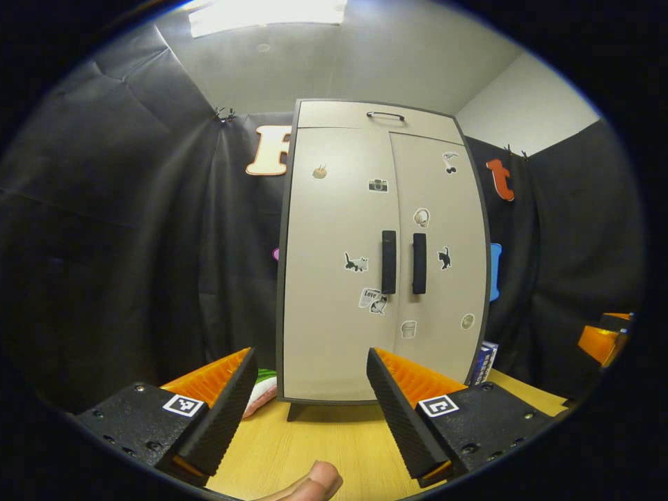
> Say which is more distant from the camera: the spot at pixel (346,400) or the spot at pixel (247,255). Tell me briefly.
The farther one is the spot at pixel (247,255).
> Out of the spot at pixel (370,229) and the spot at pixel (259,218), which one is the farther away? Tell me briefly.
The spot at pixel (259,218).
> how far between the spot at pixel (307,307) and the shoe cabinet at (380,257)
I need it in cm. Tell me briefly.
Looks like 19.5 cm.
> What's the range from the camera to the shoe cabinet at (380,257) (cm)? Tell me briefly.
It's about 46.5 cm away.
